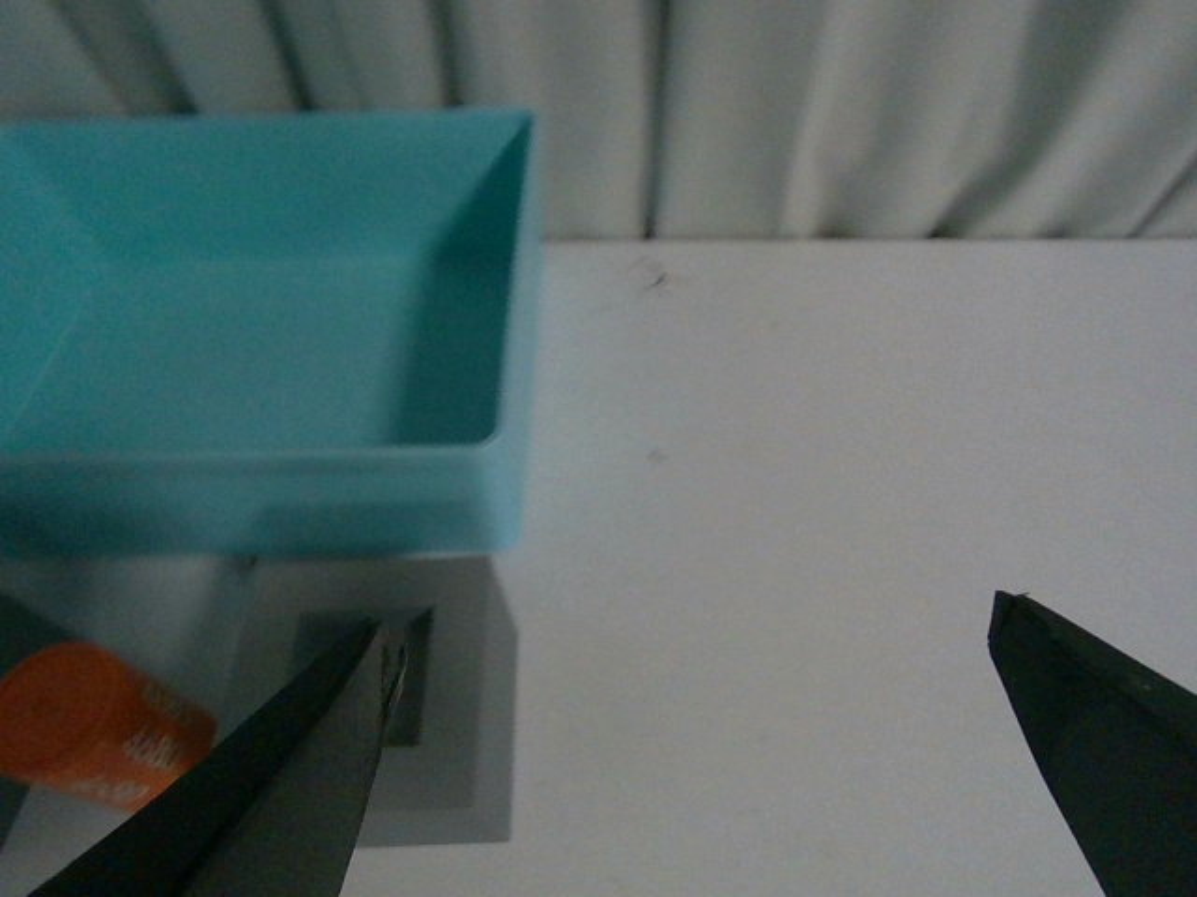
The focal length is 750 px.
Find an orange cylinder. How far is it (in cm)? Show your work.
Pixel: (98, 729)
Edges: (83, 796), (120, 661)
Span in pixels = sqrt((120 - 83)^2 + (796 - 661)^2) = 140 px
Physical span: about 4.9 cm
Distance from the camera = focal length * physical span / span in pixels = 750 * 4.9 / 140 = 26.3 cm
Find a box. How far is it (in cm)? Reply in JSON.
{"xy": [268, 322], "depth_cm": 46.3}
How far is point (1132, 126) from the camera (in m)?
0.415
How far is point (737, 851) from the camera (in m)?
0.296
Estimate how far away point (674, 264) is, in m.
0.487
